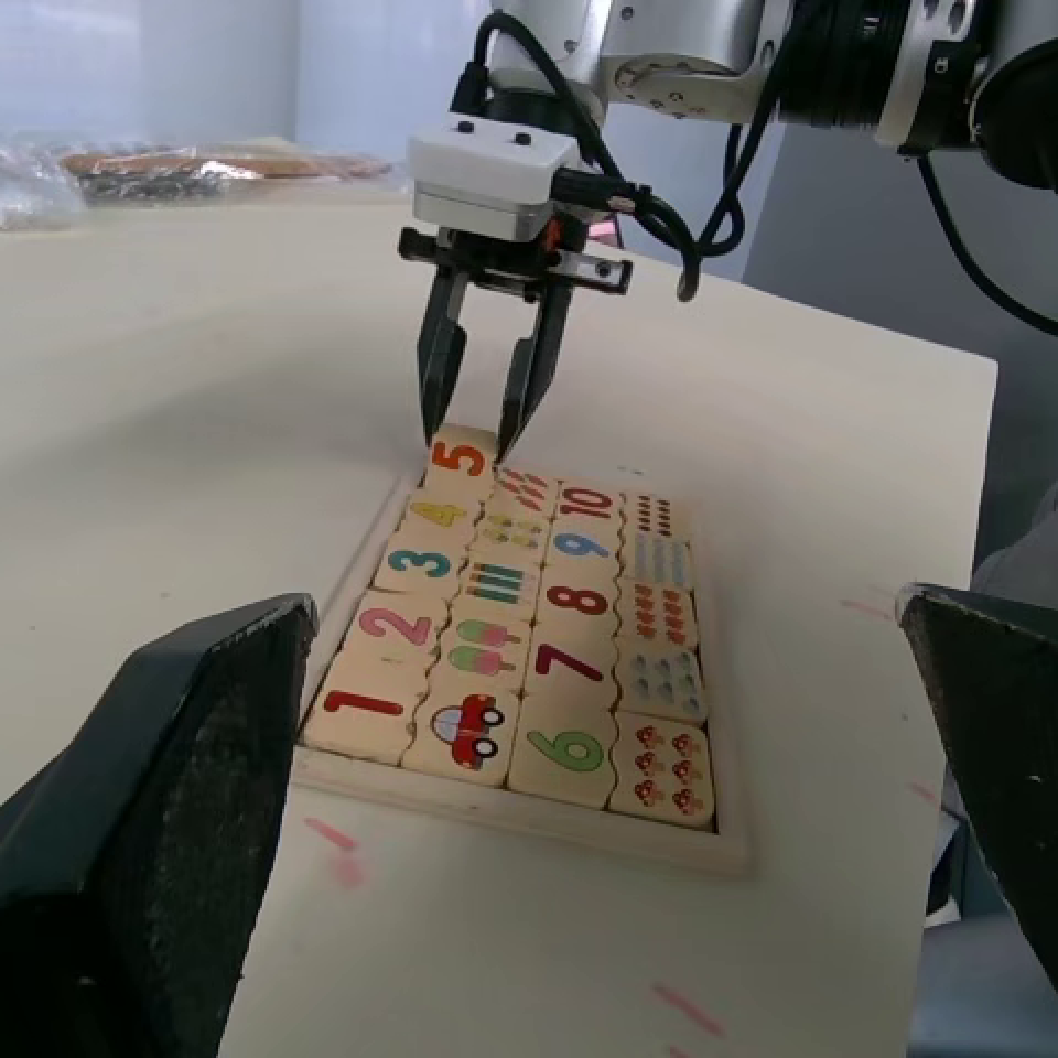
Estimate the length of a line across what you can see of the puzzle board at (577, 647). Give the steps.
Physical span ≈ 12.4 cm
Edge pixels: (336, 596), (711, 676)
Span in the image = √((711 − 336)² + (676 − 596)²) = 383 px
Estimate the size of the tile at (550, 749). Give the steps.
Physical span ≈ 2.6 cm
Edge pixels: (514, 741), (609, 762)
Span in the image = √((609 − 514)² + (762 − 741)²) = 97 px
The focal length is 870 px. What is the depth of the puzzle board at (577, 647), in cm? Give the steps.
Distance from the camera = focal length × physical span ÷ span in the image = 870 × 12.4 ÷ 383 = 28.2 cm
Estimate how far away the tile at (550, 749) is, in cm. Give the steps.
Distance from the camera = focal length × physical span ÷ span in the image = 870 × 2.6 ÷ 97 = 23.3 cm
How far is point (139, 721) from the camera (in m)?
0.066
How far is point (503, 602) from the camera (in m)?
0.293
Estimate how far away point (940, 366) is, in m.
0.713
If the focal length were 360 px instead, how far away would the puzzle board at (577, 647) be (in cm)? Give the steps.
Distance from the camera = focal length × physical span ÷ span in the image = 360 × 12.4 ÷ 383 = 11.7 cm
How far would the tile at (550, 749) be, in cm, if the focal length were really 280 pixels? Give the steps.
Distance from the camera = focal length × physical span ÷ span in the image = 280 × 2.6 ÷ 97 = 7.5 cm
